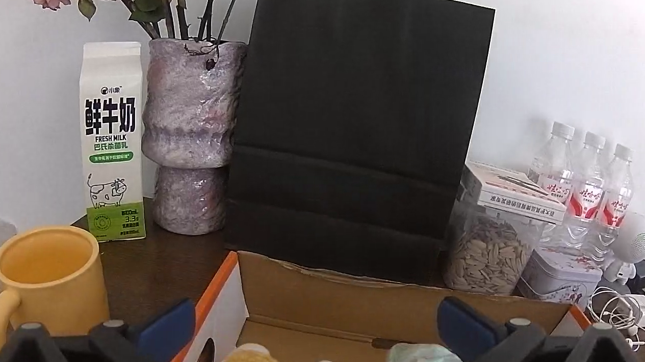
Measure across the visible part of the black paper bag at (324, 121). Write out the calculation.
Real span ≈ 25.2 cm
Edge pixels: (238, 105), (467, 148)
Span in the image = sqrt((467 - 238)^2 + (148 - 105)^2) = 233 px
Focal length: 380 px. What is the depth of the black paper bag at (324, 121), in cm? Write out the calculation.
Depth = focal length * real span / span in the image = 380 * 25.2 / 233 = 41.1 cm
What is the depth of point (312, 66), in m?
0.382
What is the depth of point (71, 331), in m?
0.238
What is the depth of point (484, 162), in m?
0.501
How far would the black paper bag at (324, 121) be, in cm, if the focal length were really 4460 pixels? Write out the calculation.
Depth = focal length * real span / span in the image = 4460 * 25.2 / 233 = 482.4 cm
